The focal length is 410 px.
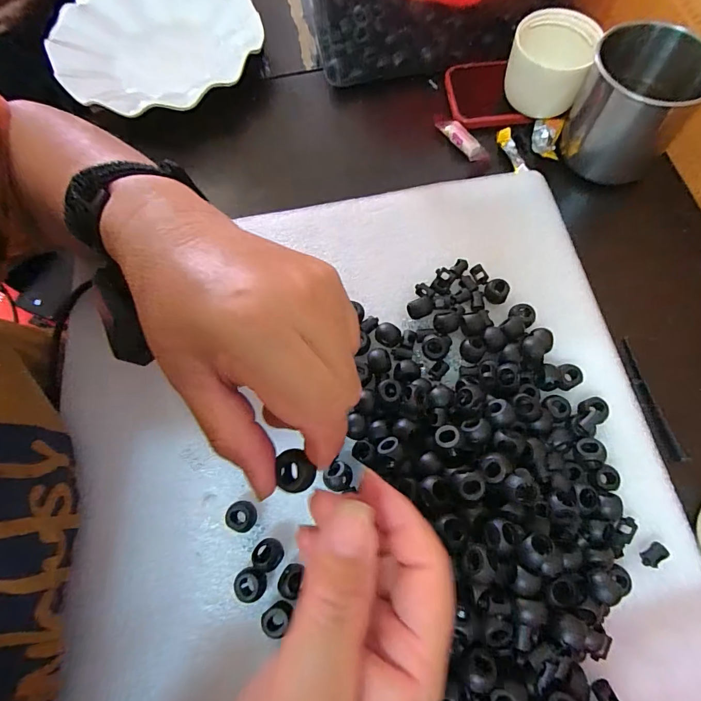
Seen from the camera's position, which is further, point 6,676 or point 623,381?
point 623,381

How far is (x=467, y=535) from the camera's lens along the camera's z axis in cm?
20.7

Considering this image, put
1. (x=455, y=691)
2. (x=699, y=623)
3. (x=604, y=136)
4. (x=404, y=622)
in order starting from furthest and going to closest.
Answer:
(x=604, y=136) → (x=699, y=623) → (x=455, y=691) → (x=404, y=622)

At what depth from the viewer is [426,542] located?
0.486ft

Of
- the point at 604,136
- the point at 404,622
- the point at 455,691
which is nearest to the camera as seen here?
the point at 404,622

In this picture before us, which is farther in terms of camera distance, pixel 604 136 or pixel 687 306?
pixel 687 306

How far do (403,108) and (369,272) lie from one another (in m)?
0.177

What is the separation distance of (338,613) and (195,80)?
1.426ft

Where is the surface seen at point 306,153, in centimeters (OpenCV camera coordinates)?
(-3.8, -17.6, 37.6)

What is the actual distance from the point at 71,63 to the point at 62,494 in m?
0.375

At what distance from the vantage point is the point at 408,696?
123 mm

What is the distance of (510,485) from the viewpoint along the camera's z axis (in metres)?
0.202

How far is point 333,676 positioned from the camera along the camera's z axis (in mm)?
116

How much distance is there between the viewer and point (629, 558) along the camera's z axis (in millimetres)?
221

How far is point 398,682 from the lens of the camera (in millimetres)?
124

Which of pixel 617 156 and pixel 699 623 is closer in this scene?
pixel 699 623

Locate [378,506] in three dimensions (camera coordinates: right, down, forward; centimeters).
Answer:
(1.2, 6.1, 15.6)

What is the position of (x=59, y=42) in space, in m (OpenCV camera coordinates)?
(-0.254, -0.270, 0.388)

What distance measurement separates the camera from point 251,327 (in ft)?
0.461

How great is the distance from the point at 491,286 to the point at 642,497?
165 mm

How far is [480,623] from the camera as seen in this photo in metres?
0.189

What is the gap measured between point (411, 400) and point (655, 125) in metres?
0.267

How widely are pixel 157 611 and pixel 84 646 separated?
0.131 ft
